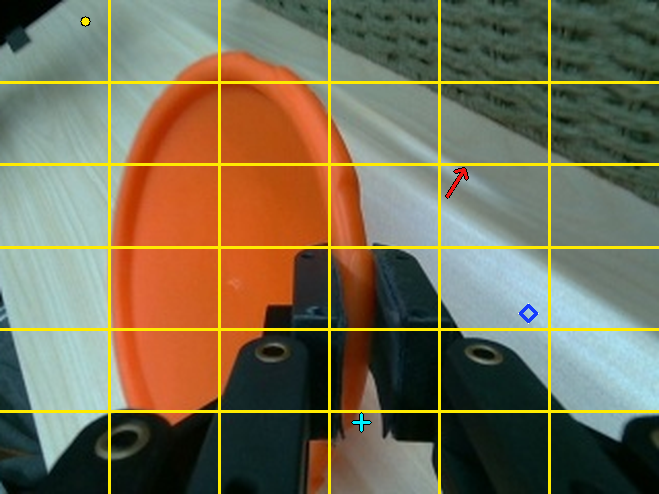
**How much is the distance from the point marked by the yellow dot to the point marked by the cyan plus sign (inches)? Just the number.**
17.8

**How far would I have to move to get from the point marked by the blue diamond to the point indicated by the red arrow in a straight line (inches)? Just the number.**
2.8

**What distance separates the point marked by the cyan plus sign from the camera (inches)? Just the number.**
6.3

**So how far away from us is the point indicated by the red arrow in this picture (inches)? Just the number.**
7.9

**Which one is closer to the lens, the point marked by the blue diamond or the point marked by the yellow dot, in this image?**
point marked by the blue diamond

